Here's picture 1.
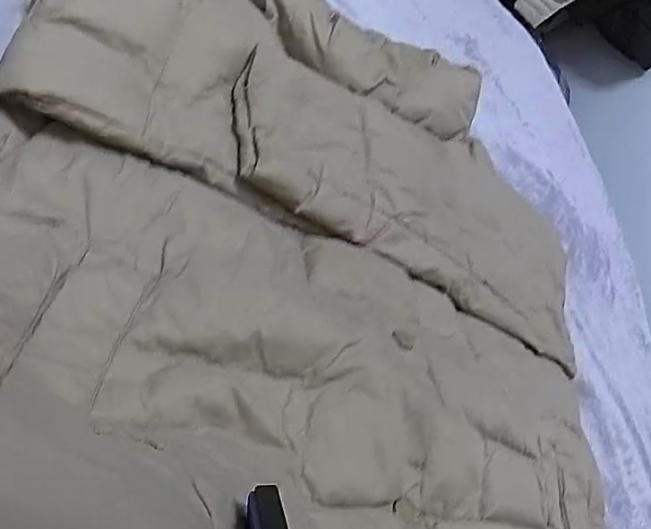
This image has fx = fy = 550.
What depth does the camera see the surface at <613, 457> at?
roughly 55.1 cm
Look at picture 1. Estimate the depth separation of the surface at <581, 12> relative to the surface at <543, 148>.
roughly 79.3 cm
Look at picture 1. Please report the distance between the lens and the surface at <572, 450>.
roughly 44.8 cm
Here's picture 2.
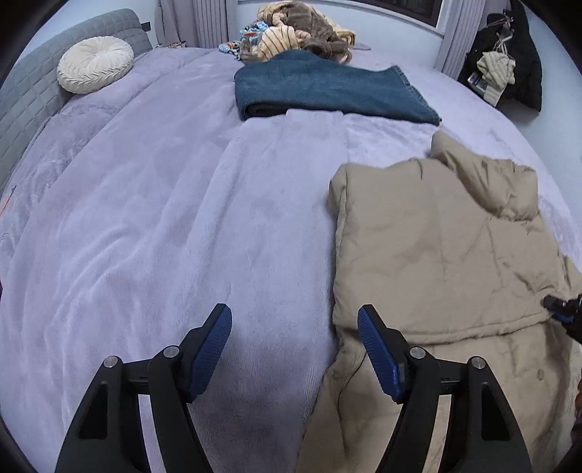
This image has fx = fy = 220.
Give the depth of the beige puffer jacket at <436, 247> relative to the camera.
roughly 18.2 cm
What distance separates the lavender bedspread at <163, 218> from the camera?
roughly 21.0 cm
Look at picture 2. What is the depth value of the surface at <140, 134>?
roughly 28.6 cm
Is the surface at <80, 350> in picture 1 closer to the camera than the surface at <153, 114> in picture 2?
yes
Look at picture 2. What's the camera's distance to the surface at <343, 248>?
roughly 17.8 cm
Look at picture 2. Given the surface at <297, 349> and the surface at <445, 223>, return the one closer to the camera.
the surface at <297, 349>
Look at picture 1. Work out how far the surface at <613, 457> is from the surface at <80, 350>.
roughly 58.2 cm
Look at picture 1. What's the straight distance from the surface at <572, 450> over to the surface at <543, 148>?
roughly 58.5 cm
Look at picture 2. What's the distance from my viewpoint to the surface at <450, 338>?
roughly 14.3 cm
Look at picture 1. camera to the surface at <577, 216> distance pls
roughly 80.1 cm
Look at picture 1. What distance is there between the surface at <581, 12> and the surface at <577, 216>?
roughly 132.4 cm
